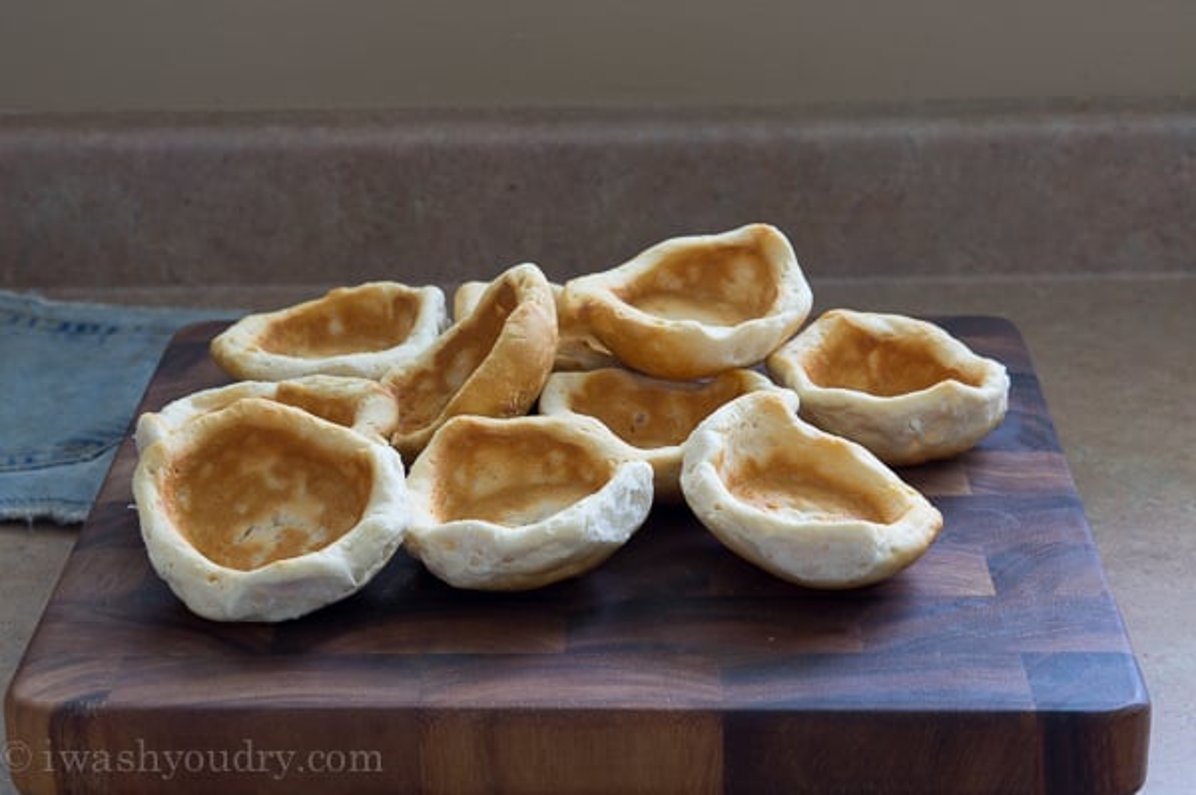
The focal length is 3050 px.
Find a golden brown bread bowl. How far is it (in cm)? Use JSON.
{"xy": [268, 511], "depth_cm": 115.3}
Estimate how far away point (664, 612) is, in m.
1.114
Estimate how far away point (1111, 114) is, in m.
1.499
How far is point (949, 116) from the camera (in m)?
1.500
